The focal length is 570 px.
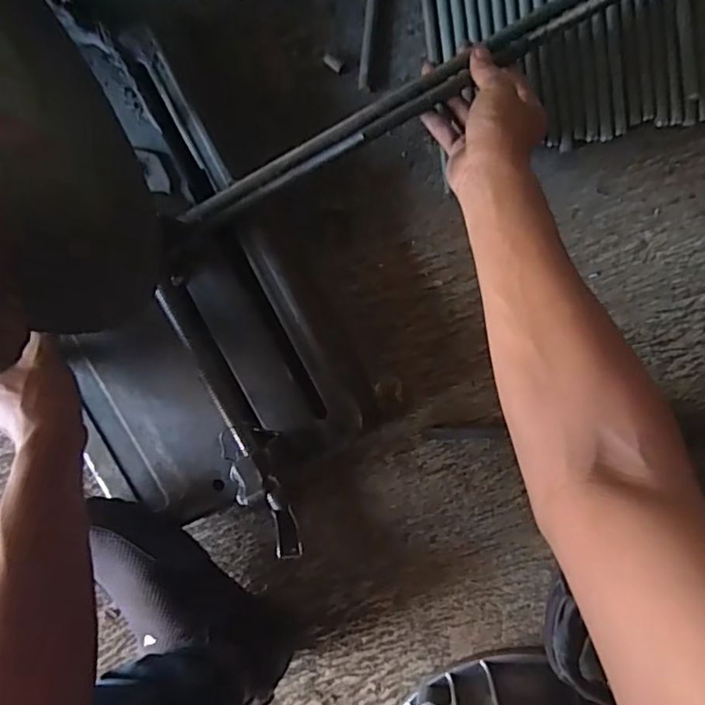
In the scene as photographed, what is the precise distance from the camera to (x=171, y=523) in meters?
0.555

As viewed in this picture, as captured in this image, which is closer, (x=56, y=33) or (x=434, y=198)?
(x=56, y=33)

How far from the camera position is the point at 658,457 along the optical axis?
27.7 cm

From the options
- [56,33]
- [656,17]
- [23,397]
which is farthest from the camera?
[656,17]

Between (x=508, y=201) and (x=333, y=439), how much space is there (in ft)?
0.840

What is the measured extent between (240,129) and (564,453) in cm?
40.9

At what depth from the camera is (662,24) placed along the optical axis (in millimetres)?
503

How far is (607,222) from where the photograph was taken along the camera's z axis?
0.531m

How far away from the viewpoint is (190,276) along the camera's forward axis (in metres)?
0.526

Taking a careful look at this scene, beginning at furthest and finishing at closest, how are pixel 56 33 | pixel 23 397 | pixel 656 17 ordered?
1. pixel 656 17
2. pixel 23 397
3. pixel 56 33

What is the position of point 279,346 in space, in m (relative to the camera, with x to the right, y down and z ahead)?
(-0.063, -0.003, 0.521)

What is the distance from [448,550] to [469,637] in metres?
0.100

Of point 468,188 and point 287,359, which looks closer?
point 468,188

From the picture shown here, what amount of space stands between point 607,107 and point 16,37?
442 millimetres

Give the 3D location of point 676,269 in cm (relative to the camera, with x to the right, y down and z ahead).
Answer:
(30.7, -7.8, 51.9)

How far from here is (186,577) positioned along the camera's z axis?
529mm

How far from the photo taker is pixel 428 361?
1.863 feet

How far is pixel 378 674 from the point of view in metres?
0.594

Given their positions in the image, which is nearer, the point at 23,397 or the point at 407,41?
the point at 23,397

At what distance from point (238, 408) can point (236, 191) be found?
0.607 ft

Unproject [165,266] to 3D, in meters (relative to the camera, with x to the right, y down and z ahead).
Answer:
(-0.157, -0.070, 0.518)

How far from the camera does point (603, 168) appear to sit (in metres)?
0.528

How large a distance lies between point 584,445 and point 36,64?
373 mm
